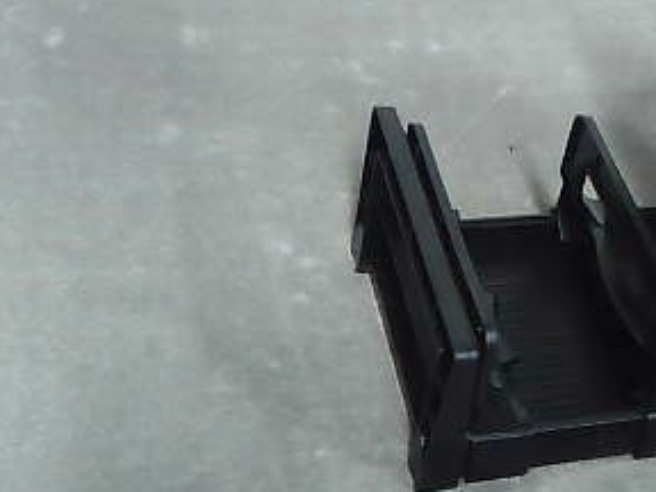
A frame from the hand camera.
Measured in 3D, the distance from pixel (358, 14) to the grey table at (30, 288) is 23.8 centimeters.
The camera is separated from the grey table at (30, 288) by 41.1 centimeters.
Between pixel (358, 14) and pixel (499, 231), the one lying at greater depth is pixel (358, 14).
